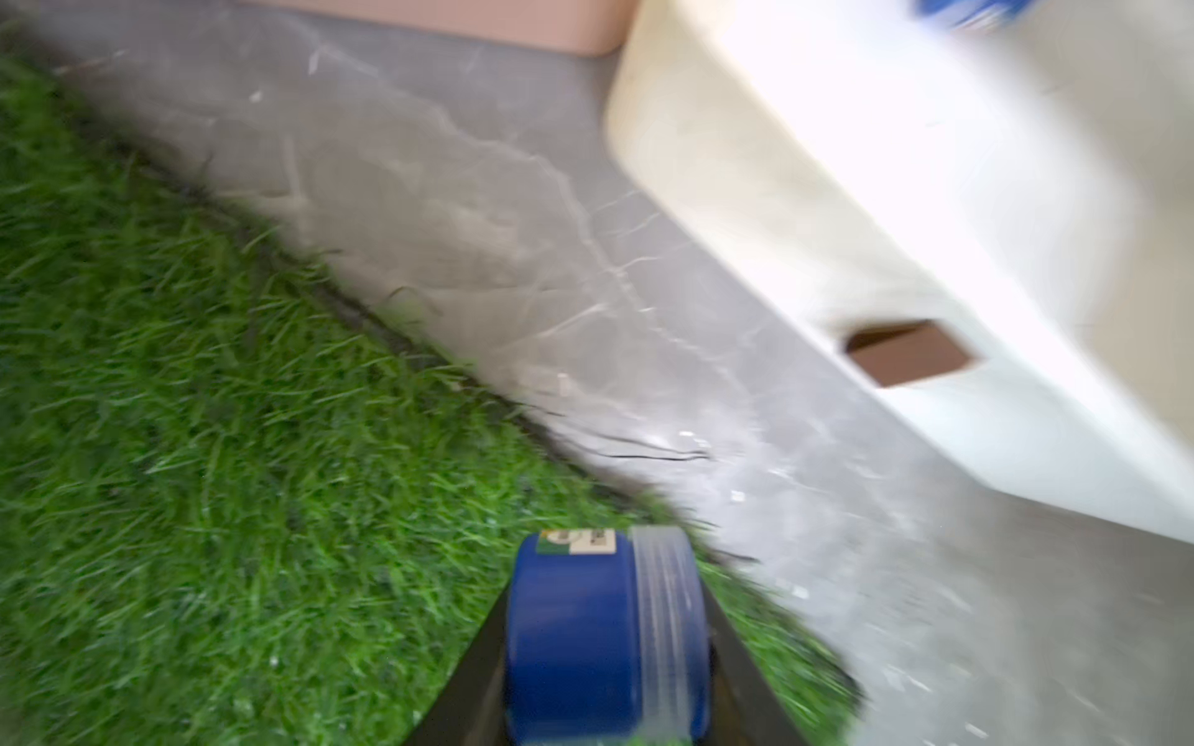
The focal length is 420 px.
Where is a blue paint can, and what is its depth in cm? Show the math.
Position in the image: (607, 633)
Opposite edges: (507, 640), (707, 632)
Apparent size = sqrt((707 - 507)^2 + (640 - 632)^2) = 200 px
Physical size: about 3.7 cm
Distance = focal length * physical size / apparent size = 420 * 3.7 / 200 = 7.8 cm
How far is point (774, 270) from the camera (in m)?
0.162
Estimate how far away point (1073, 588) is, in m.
0.217
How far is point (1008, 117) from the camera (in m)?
0.206
